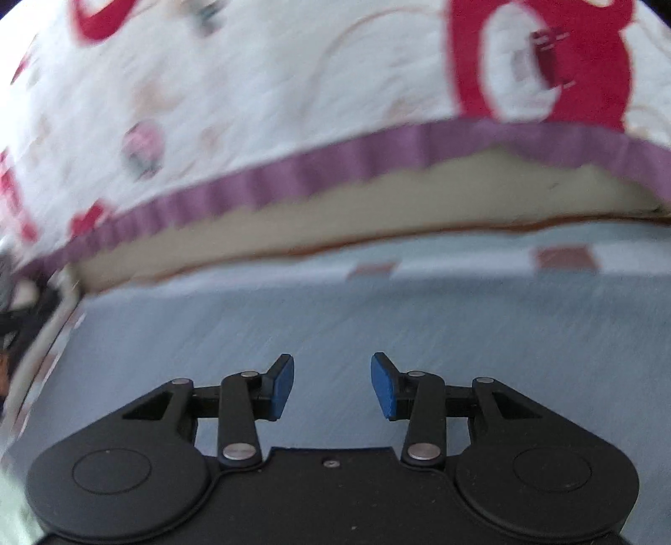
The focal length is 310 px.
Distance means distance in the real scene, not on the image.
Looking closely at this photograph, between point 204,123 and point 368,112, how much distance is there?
0.496 ft

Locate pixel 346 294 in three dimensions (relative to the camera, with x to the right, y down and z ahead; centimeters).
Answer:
(1.2, 0.1, 25.6)

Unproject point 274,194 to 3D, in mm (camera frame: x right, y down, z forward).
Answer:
(-56, -98, 298)

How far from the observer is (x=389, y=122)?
224 millimetres

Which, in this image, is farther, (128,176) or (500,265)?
(128,176)

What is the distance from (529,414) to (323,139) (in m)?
0.25

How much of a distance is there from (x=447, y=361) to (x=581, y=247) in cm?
17.7

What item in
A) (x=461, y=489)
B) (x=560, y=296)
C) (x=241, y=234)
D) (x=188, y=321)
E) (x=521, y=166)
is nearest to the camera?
(x=461, y=489)

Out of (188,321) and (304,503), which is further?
(188,321)

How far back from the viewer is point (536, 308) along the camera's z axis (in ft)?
0.63

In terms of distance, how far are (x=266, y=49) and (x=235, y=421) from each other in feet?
0.85

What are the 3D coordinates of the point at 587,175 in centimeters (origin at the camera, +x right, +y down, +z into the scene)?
(24.7, -11.4, 21.0)

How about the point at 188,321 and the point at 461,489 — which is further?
the point at 188,321

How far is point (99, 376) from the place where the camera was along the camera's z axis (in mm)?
258

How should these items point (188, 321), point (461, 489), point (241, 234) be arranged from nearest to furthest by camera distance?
1. point (461, 489)
2. point (188, 321)
3. point (241, 234)

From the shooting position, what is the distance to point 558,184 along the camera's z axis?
229 millimetres

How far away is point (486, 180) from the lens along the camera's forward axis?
24.8cm

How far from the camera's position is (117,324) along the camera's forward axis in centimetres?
32.0

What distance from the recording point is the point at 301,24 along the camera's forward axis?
0.17 m

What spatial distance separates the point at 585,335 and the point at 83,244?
25.19 inches

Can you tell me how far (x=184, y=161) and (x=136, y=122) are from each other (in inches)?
2.99

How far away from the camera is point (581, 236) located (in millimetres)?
224

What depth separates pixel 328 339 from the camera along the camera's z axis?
22.7 centimetres
